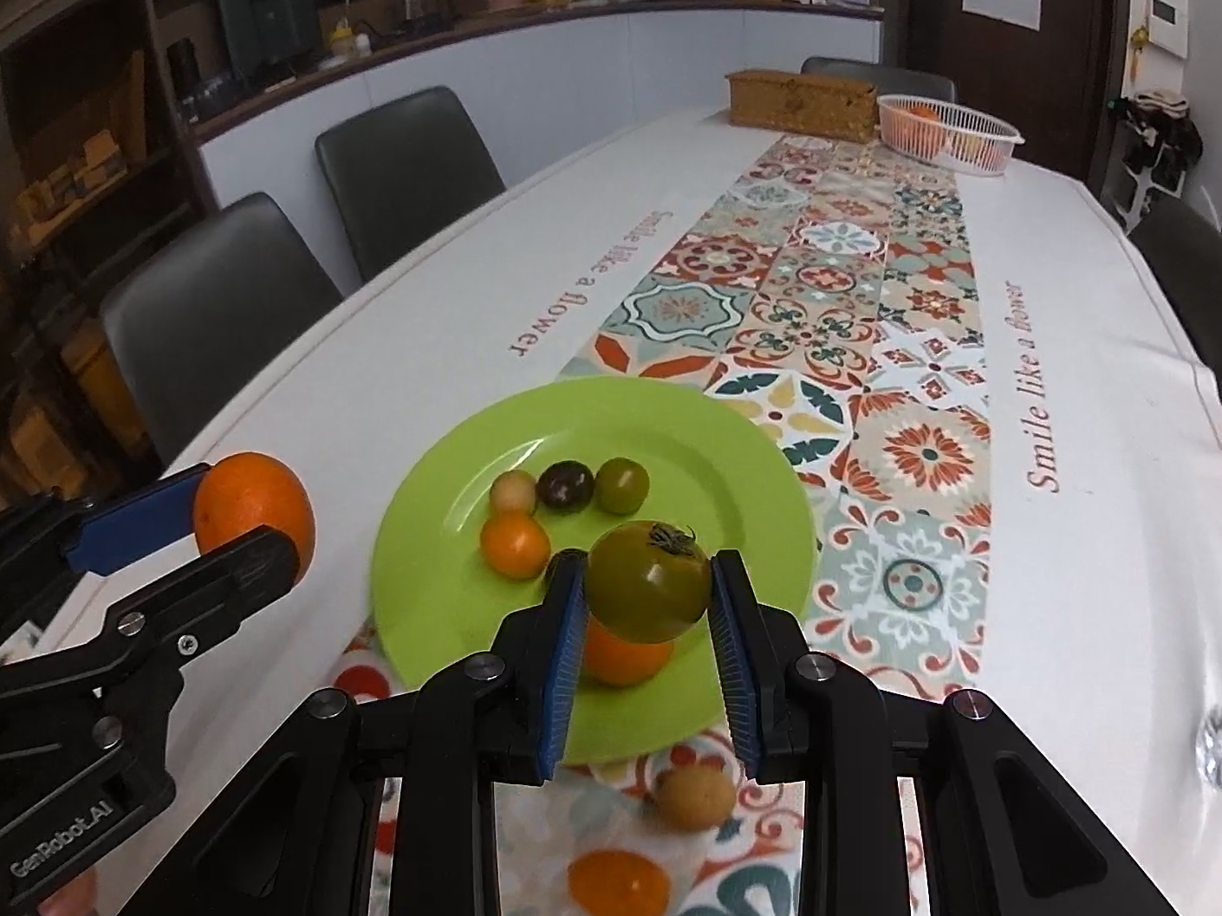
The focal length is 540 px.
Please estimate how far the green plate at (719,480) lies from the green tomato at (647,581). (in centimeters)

17.4cm.

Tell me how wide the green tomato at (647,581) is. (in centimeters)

2.7cm.

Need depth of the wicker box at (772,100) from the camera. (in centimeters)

78.5cm.

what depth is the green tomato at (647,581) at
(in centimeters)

10.6cm.

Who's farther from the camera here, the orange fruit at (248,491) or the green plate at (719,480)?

The green plate.

